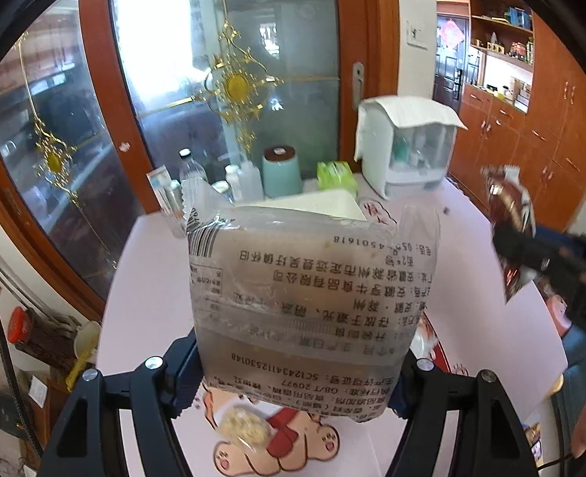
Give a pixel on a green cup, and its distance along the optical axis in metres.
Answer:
[282, 173], 0.631 metres

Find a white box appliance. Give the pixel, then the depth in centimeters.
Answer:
(409,153), 58.2 centimeters

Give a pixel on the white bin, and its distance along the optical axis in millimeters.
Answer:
(311, 204), 575 millimeters

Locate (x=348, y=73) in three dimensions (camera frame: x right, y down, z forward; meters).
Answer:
(0.162, -0.475, 0.560)

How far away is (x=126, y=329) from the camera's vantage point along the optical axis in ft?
1.36

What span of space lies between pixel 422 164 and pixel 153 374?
71.9cm

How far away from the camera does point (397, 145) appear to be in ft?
1.82

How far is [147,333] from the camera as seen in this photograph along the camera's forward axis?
0.41 metres

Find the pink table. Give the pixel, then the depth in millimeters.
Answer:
[151, 271], 533 millimeters

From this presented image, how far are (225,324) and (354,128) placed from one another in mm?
753

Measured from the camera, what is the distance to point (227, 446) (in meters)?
0.27

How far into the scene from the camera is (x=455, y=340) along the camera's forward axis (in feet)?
1.19

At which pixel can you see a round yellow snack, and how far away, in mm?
[245,427], 269 mm

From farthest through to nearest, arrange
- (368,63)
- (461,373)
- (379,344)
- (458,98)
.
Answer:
(458,98) → (368,63) → (461,373) → (379,344)

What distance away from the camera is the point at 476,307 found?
0.41 metres

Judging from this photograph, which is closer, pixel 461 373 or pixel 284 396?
pixel 284 396

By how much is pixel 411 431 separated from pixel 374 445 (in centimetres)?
36.1

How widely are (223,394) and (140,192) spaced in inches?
24.87

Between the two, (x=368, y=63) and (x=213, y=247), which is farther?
(x=368, y=63)

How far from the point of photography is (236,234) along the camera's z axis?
7.6 centimetres

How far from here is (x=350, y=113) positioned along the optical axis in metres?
0.65

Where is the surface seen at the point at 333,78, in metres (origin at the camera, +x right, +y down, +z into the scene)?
(0.120, -0.465, 0.579)
